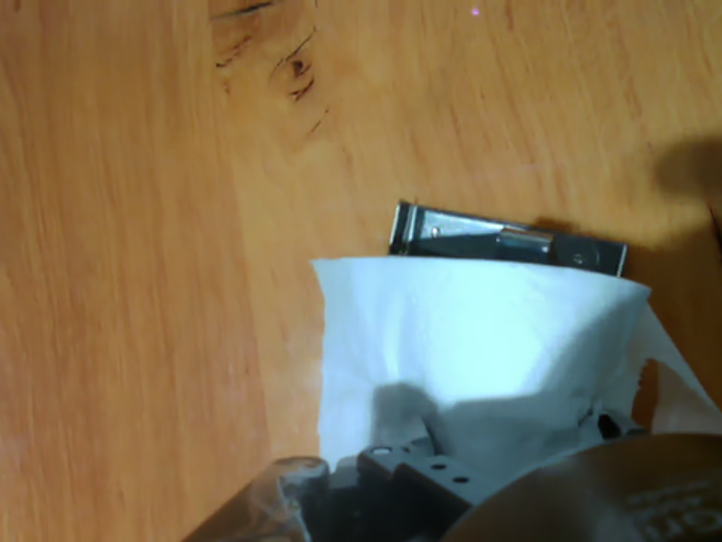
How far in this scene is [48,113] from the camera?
367 mm

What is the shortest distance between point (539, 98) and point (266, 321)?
0.547 feet

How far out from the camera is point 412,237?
31.6 centimetres

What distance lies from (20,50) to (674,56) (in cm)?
33.0

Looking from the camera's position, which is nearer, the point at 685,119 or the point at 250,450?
the point at 685,119

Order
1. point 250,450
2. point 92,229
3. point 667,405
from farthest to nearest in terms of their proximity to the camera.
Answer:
1. point 92,229
2. point 250,450
3. point 667,405

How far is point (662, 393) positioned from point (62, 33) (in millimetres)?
345

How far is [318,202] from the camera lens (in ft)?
1.09

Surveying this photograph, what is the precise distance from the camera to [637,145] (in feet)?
0.99

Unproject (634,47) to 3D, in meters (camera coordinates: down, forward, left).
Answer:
(-0.100, 0.303, -0.122)

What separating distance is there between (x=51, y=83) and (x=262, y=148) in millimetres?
124

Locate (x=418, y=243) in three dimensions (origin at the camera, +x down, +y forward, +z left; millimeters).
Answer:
(-13, 315, -27)

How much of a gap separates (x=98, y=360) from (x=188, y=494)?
0.271 feet

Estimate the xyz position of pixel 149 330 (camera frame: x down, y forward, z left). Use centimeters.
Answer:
(3.0, 34.9, 10.7)

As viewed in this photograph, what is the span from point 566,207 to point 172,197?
0.19m

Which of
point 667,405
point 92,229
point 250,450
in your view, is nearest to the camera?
point 667,405

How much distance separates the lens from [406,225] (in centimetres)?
31.7

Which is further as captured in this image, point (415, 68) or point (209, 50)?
point (209, 50)

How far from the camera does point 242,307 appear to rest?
33.9 cm

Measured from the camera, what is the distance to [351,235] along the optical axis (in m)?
0.33

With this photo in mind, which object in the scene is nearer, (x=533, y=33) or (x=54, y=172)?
(x=533, y=33)

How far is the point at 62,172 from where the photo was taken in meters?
0.36

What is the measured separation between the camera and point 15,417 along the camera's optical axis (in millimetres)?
365
